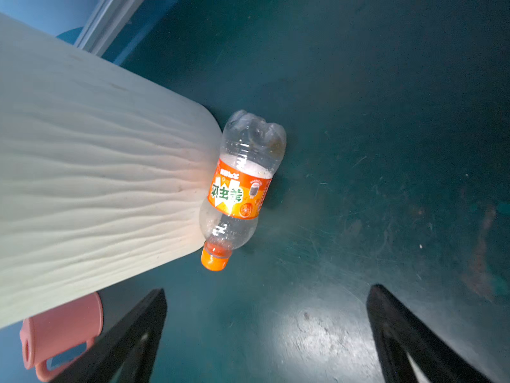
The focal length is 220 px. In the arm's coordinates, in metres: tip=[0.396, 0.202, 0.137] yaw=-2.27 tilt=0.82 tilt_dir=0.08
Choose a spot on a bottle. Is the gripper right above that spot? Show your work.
Bottle: pixel (252, 150)
Where the gripper would land: (339, 245)
Gap right in the image ≈ -0.056 m
Gap up in the image ≈ 0.078 m
Image right, in the arm's axes = (cos(yaw), sin(yaw)) = (cos(-2.27), sin(-2.27)) = (-0.644, -0.765)
Image up, in the arm's axes = (-sin(yaw), cos(yaw)) = (0.765, -0.644)
Move = gap right × image right + gap up × image up = -0.056 × (-0.644, -0.765) + 0.078 × (0.765, -0.644) = (0.096, -0.007) m
Target = tip + move = (0.396, 0.202) + (0.096, -0.007) = (0.492, 0.195) m
Distance to move = √(0.096² + (-0.007)²) = 0.096 m
Lined up (within 0.02 m)? 0.096 ≥ 0.02, so no
